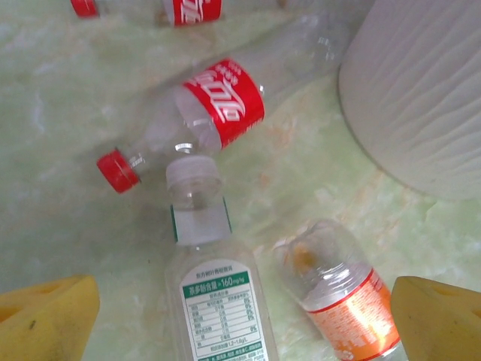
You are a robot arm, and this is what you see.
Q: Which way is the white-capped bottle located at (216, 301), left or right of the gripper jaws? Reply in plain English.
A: To center on the white-capped bottle located at (216, 301), the arm must translate left.
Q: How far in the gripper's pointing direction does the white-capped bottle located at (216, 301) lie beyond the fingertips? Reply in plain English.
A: To be level with the white-capped bottle located at (216, 301), the gripper must still advance 4.6 centimetres.
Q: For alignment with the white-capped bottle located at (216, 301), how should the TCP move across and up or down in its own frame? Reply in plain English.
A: The alignment correction needed for the white-capped bottle located at (216, 301) in the gripper frame is 1.6 centimetres left and 7.3 centimetres down.
